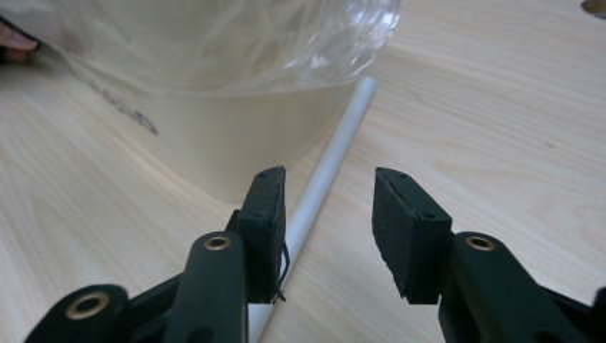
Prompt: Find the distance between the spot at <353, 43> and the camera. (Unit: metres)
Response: 0.148

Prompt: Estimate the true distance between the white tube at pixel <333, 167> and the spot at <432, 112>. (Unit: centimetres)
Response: 9.1

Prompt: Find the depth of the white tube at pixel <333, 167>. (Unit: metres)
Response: 0.193

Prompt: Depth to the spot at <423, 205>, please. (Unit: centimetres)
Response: 7.7

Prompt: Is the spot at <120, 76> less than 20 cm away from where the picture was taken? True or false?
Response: true

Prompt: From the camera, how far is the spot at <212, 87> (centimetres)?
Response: 11.6

